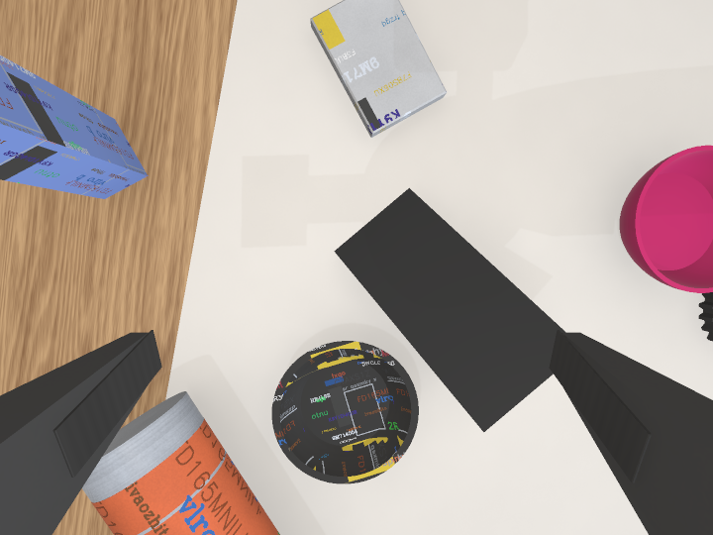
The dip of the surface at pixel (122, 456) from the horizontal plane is 17 deg.
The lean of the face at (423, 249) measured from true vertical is 58 deg.
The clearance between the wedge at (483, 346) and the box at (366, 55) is 3.1 cm.
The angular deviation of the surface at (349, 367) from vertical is 90 deg.
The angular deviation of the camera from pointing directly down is 5 deg.
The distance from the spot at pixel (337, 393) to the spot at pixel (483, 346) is 8.1 cm.
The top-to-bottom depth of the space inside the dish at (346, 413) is 1.2 cm.
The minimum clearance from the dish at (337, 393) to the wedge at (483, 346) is 1.0 cm.
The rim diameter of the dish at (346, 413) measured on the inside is 6.4 cm.
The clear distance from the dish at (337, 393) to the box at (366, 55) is 10.0 cm.
